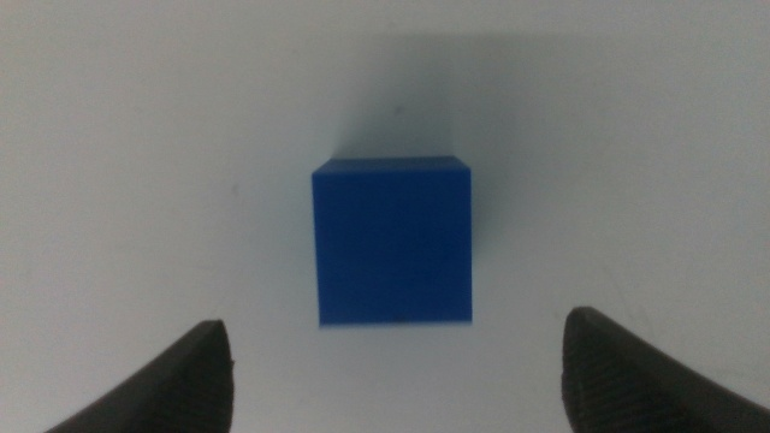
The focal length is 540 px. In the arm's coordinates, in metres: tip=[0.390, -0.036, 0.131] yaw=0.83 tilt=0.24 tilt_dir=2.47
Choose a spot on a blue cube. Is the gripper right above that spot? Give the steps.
Blue cube: at (394, 241)
Going straight down, the gripper lands at: (404, 285)
Gap right in the image ≈ -0.004 m
Gap up in the image ≈ 0.014 m
Image right, in the arm's axes = (cos(yaw), sin(yaw)) = (cos(0.83), sin(0.83)) = (0.675, 0.738)
Image up, in the arm's axes = (-sin(yaw), cos(yaw)) = (-0.738, 0.675)
Move = gap right × image right + gap up × image up = -0.004 × (0.675, 0.738) + 0.014 × (-0.738, 0.675) = (-0.013, 0.006) m
Target = tip + move = (0.390, -0.036) + (-0.013, 0.006) = (0.377, -0.030) m
Length of the move = √((-0.013)² + 0.006²) = 0.014 m
Lined up (within 0.02 m)? 0.014 < 0.02, so yes
